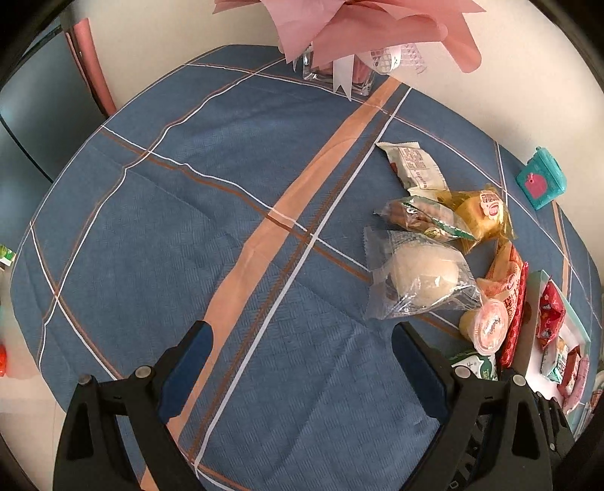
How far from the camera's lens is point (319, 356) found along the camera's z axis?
0.508 feet

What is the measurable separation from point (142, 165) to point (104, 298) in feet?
0.50

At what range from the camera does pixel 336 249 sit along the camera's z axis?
0.603ft

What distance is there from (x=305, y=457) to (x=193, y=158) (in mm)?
291

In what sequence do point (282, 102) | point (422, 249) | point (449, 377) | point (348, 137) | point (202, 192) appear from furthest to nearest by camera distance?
1. point (282, 102)
2. point (348, 137)
3. point (202, 192)
4. point (422, 249)
5. point (449, 377)

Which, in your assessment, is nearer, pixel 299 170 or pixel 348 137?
pixel 299 170

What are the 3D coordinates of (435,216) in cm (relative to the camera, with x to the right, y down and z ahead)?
(9.2, -2.9, 13.8)

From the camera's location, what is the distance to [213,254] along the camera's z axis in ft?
0.57

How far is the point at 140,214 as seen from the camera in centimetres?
18.3

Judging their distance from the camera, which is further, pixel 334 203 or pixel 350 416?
pixel 334 203

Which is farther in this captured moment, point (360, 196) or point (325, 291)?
point (360, 196)

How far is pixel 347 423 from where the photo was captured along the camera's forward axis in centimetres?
13.8

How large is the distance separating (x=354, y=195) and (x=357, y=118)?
127mm

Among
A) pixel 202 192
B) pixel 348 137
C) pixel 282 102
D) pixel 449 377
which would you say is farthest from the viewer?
pixel 282 102

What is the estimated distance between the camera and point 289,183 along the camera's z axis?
0.20 m

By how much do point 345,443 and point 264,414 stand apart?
0.07m

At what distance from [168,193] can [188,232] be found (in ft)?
0.18

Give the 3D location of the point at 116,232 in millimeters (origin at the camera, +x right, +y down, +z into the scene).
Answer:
(-184, -27, 175)

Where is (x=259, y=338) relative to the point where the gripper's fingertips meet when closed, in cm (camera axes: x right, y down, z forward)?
(-2.9, 2.1, 2.6)

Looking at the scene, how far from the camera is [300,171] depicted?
208mm

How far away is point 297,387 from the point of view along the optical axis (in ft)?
0.48

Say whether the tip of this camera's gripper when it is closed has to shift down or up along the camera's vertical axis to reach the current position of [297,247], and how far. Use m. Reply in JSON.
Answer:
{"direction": "up", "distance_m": 0.045}

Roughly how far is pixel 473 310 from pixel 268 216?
0.19 meters

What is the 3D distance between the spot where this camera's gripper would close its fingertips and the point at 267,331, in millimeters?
40

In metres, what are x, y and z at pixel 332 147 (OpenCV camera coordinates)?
(0.033, -0.118, 0.222)

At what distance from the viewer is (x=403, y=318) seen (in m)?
0.17

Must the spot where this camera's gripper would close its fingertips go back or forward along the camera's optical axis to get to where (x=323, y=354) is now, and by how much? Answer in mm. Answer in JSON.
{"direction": "forward", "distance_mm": 25}
